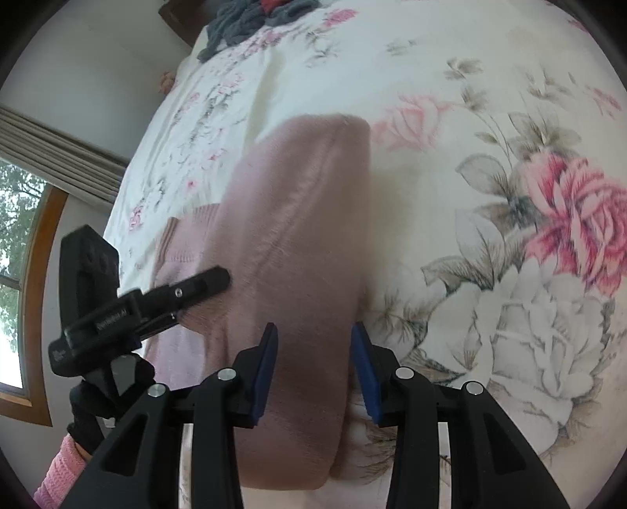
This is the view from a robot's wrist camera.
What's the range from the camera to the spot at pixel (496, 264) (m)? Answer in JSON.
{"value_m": 0.118}

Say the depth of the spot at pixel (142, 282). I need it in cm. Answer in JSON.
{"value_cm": 38.2}

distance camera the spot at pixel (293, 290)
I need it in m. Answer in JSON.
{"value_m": 0.143}

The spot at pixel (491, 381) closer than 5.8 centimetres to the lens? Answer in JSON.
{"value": false}

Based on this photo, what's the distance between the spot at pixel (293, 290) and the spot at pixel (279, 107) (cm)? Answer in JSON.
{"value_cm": 30.1}

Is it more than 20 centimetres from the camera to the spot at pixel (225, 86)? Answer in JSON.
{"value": true}

